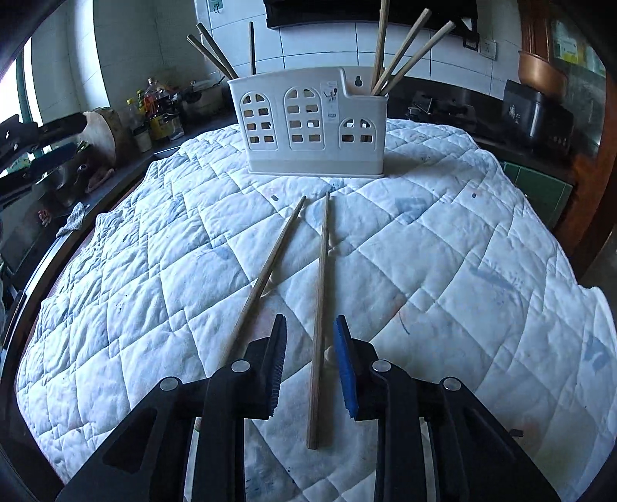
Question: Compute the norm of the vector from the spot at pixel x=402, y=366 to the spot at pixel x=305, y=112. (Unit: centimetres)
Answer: 27.1

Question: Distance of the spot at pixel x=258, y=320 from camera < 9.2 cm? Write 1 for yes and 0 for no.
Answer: 0

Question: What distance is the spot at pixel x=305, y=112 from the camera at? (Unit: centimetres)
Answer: 23.8

